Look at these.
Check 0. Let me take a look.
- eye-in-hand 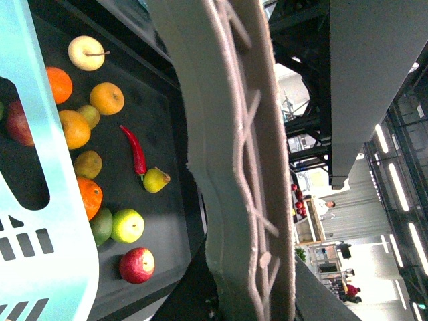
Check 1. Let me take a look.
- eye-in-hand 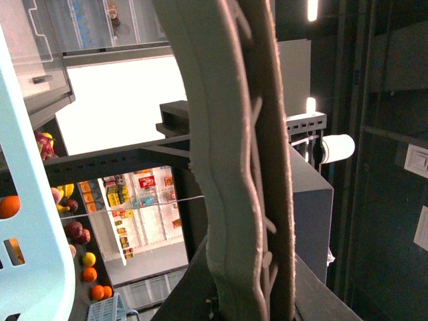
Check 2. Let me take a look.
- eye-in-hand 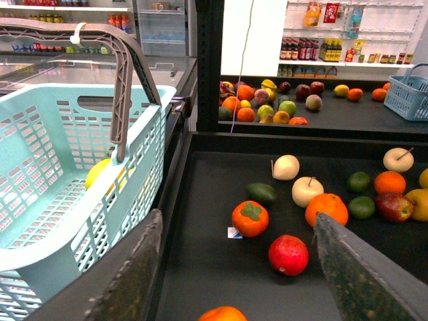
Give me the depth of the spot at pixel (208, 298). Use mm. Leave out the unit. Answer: 514
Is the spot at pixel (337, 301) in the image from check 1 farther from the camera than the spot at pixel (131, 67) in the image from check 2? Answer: Nope.
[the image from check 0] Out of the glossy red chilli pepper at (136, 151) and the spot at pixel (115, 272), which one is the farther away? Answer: glossy red chilli pepper at (136, 151)
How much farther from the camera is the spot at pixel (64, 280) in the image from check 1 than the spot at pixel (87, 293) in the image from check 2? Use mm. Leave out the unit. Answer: 152
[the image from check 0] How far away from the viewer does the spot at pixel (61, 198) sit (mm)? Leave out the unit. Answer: 202
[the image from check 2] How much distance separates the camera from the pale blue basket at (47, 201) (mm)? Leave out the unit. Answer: 491
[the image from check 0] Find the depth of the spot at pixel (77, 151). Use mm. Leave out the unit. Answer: 601
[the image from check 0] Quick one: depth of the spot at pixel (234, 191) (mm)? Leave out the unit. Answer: 62
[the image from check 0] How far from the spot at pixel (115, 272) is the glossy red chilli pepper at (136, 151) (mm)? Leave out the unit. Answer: 321
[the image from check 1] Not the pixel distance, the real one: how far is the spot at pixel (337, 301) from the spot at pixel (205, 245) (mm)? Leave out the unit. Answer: 38
